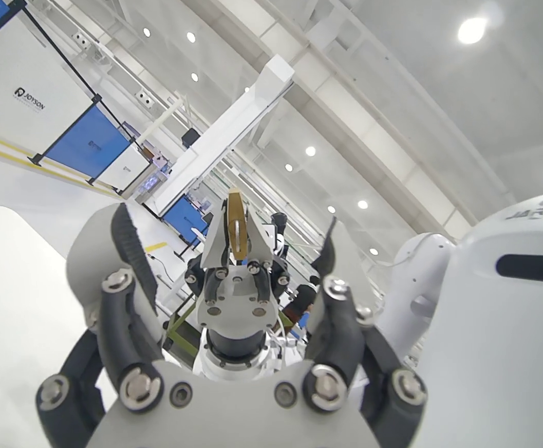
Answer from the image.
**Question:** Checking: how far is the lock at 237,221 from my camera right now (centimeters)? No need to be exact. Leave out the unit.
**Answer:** 19

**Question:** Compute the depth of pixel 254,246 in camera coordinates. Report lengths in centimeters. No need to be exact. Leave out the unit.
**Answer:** 20

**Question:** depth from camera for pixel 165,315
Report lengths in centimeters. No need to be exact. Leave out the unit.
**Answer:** 228

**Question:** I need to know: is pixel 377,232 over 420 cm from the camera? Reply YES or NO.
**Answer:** YES.

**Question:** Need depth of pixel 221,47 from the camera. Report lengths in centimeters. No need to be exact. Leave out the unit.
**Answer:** 614

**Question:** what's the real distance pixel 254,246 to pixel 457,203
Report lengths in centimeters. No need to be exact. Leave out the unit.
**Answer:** 760

